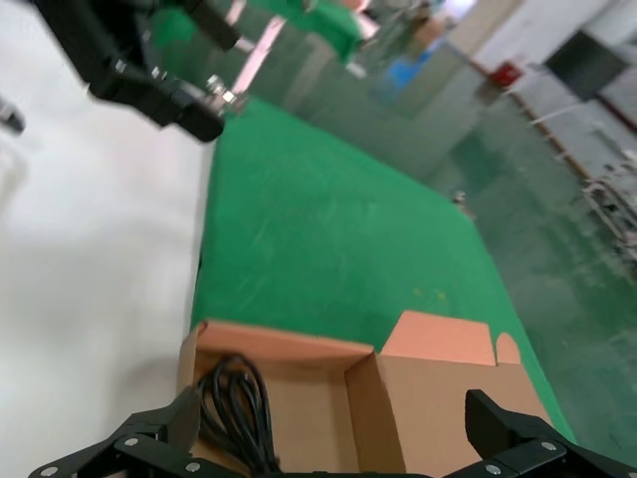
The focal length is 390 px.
Q: Please report the distance between the lens and the box at x=327, y=398. Use cm.
A: Roughly 38.3 cm.
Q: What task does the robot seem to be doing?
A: It seems to be packing a cable into a cardboard box or taking it out.
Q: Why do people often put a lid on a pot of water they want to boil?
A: A lid traps heat, so the water boils faster.
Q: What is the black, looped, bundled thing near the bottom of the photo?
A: It is a coiled black cable.
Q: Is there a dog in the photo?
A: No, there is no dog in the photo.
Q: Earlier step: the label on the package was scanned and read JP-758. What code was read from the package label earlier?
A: The code read from the label was JP-758.
